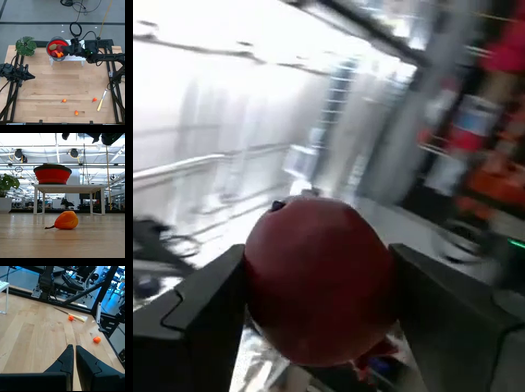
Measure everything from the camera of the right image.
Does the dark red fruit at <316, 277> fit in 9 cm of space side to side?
yes

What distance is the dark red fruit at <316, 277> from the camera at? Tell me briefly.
From the viewpoint of this photo, the dark red fruit at <316, 277> is 8.5 cm away.

